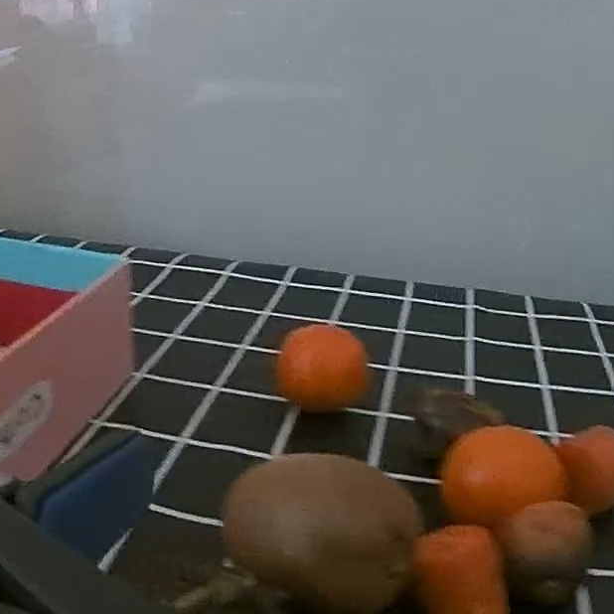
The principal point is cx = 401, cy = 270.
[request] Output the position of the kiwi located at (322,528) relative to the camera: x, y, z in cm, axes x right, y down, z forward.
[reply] -2.1, 7.0, 19.0
